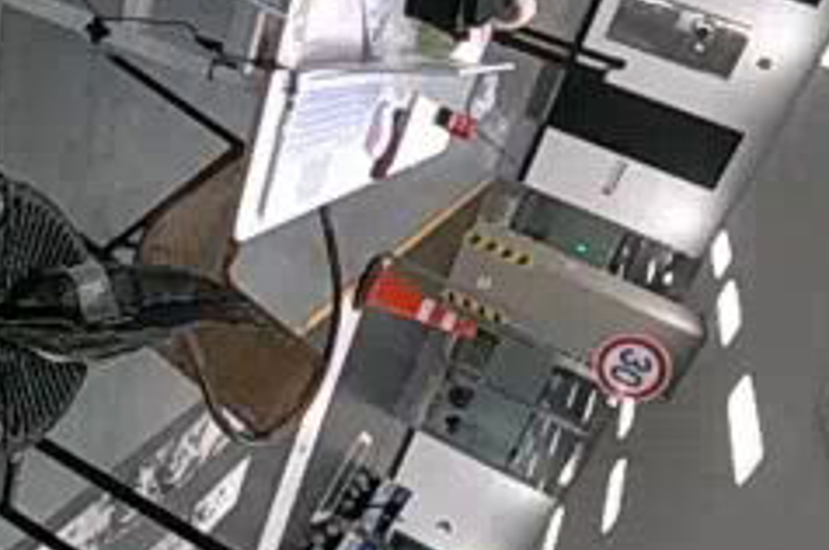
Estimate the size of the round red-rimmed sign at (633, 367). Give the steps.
Physical size ≈ 44.4 cm
Endpoints: (597, 367), (670, 367)
Size in pixels = 670 - 597 = 73 px
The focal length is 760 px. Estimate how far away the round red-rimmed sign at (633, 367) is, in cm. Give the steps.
Depth = focal length · physical size / size in pixels = 760 · 44.4 / 73 = 462.2 cm
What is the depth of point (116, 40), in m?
1.179
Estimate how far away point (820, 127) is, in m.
6.589
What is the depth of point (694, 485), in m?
5.439
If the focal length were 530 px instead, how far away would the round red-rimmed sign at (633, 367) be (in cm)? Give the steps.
Depth = focal length · physical size / size in pixels = 530 · 44.4 / 73 = 322.4 cm
